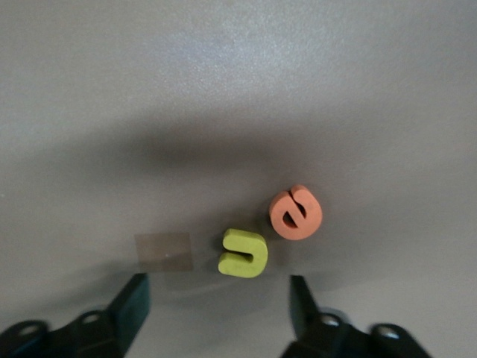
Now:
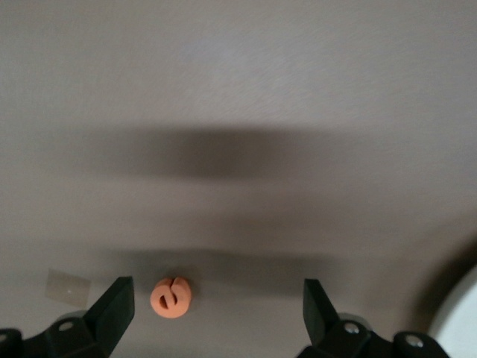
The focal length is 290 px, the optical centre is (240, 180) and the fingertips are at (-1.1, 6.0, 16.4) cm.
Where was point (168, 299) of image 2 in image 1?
[295, 213]
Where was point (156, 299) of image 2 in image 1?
[279, 219]
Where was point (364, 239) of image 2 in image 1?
out of view
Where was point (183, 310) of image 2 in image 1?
[317, 223]
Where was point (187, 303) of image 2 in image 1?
[319, 213]
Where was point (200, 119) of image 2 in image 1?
out of view
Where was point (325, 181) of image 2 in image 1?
out of view
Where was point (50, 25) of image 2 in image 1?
out of view
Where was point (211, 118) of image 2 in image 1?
out of view
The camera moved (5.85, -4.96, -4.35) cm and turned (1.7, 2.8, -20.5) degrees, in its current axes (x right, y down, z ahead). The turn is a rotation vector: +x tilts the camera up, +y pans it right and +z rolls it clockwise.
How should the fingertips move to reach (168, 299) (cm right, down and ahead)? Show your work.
Match in image 1: (295, 213)
Lens distortion: small
Without the rotation = (295, 213) rotated by (-1.7, -2.8, 20.5) degrees = (264, 236)
Disparity in x = 264 - 168 = 96 px
Pixels from centre = 264 - 240 = 24 px
Depth = (focal length * move right - pixels from centre * move ahead) / disparity = (290 * 5.85 - 24 * (-4.35)) / 96 = (1696.5 - (-104.4)) / 96 = 1800.9 / 96 = 18.8 cm
Right of the camera = (x - centre x) * depth / focal length = (168 - 240) * 18.8 / 290 = -4.7 cm
Down from the camera = (y - centre y) * depth / focal length = (299 - 180) * 18.8 / 290 = 7.7 cm
From the fingertips = (right, down, depth) - fingertips = (-4.7, 7.7, 18.8) - (-1.1, 6.0, 16.4) = (-3.6, 1.7, 2.4) cm
Is that point where the fingertips would close? no
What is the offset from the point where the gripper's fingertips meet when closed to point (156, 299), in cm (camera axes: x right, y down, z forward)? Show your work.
Match in image 1: (279, 219)
Lens distortion: small
Without the rotation = (279, 219) rotated by (-1.7, -2.8, 20.5) degrees = (247, 236)
Disparity in x = 247 - 156 = 91 px
Pixels from centre = 247 - 240 = 7 px
Depth = (focal length * move right - pixels from centre * move ahead) / disparity = (290 * 5.85 - 7 * (-4.35)) / 91 = (1696.5 - (-30.45)) / 91 = 1726.95 / 91 = 19.0 cm
Right of the camera = (x - centre x) * depth / focal length = (156 - 240) * 19.0 / 290 = -5.5 cm
Down from the camera = (y - centre y) * depth / focal length = (299 - 180) * 19.0 / 290 = 7.8 cm
From the fingertips = (right, down, depth) - fingertips = (-5.5, 7.8, 19.0) - (-1.1, 6.0, 16.4) = (-4.4, 1.8, 2.6) cm
Is that point where the fingertips would close? no
